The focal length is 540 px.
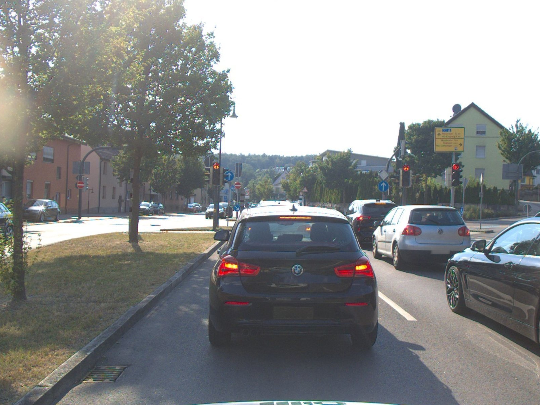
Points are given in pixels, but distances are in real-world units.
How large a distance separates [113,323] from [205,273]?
5.44m

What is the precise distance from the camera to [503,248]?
659 centimetres

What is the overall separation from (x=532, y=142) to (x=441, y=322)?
5649cm

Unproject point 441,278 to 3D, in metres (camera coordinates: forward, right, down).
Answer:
(11.02, 3.48, 1.48)

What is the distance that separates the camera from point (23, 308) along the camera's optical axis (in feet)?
22.6

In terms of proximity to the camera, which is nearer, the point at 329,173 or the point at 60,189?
the point at 60,189

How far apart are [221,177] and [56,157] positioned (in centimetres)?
2739

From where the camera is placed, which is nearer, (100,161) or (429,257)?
(429,257)

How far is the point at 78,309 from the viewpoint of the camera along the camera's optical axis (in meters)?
6.88

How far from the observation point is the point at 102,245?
17.1m

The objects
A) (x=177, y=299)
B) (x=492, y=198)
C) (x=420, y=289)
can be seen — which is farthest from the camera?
(x=492, y=198)

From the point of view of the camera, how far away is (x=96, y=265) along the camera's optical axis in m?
12.0

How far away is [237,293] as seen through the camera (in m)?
5.09

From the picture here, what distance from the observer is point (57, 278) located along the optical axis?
9642 millimetres

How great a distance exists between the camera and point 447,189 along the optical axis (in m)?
56.1

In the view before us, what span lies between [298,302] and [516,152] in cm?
5939

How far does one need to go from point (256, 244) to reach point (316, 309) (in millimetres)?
804

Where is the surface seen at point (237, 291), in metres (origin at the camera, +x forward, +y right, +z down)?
(5.09, -0.30, 0.79)

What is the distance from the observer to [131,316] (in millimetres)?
6643

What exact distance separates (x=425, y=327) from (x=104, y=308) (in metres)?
4.06

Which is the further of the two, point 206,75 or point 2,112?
point 206,75

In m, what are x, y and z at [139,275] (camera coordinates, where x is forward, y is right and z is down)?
(10.14, -2.43, 1.29)

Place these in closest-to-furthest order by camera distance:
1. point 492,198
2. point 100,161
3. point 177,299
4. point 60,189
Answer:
point 177,299 → point 60,189 → point 492,198 → point 100,161
